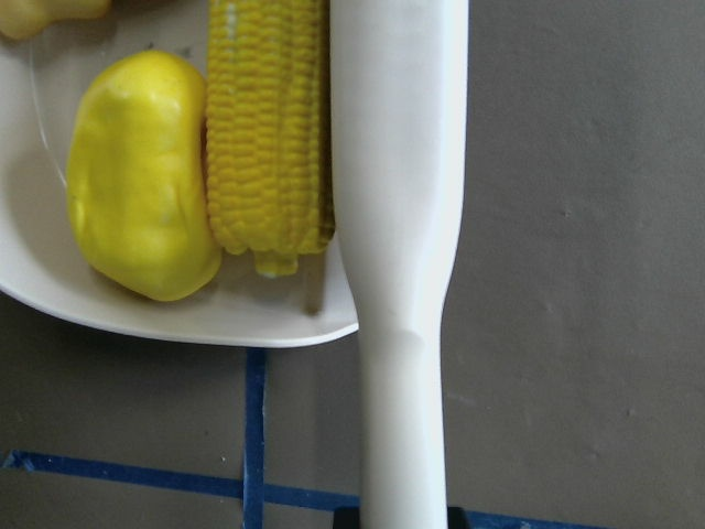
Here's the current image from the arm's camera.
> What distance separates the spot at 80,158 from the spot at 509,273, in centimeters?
17.3
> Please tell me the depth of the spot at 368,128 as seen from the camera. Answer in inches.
4.6
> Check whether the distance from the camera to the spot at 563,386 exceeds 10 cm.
Yes
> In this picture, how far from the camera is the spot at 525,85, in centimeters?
20.6
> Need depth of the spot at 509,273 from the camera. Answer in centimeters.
21.8
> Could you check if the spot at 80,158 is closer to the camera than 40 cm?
Yes
